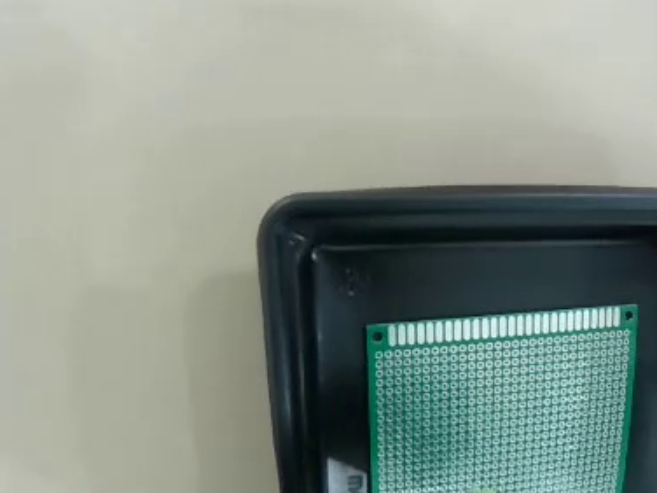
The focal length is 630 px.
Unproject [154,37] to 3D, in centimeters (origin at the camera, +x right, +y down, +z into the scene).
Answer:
(-4.4, -5.5, 15.2)

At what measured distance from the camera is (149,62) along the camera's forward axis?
15.3cm

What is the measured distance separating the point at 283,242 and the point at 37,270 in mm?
73

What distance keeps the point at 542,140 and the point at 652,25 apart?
0.05 metres

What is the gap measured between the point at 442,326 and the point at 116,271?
87mm

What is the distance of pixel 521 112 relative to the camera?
16.1cm

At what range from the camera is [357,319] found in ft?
0.53

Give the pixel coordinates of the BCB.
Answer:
(502, 481)

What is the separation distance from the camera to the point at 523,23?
15.9cm

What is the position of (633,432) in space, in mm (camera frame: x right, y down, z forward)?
(95, 55, 172)

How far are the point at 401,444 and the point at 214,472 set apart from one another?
5.3 cm

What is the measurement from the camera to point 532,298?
0.17 metres

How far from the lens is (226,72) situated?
0.507 feet

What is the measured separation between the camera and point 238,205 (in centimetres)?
15.8

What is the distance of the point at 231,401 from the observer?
0.16 meters
